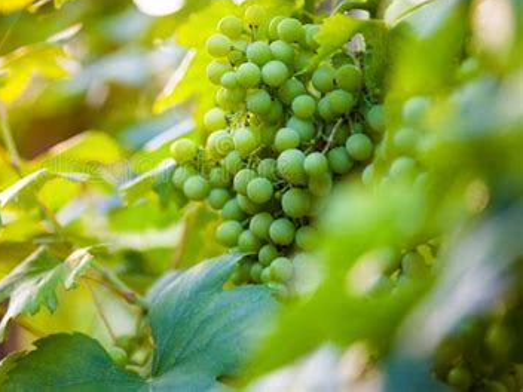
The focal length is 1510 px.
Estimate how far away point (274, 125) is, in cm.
88.6
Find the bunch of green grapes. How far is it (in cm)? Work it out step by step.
Pixel: (275, 140)
Endpoints: (251, 279), (293, 18)
Apparent size = √((293 - 251)² + (279 - 18)²) = 264 px
Actual size ≈ 15.4 cm
Depth = focal length × actual size / apparent size = 1510 × 15.4 / 264 = 88.1 cm
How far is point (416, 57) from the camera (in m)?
0.614
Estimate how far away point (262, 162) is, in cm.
87.6
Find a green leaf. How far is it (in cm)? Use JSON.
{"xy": [26, 290], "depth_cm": 90.6}
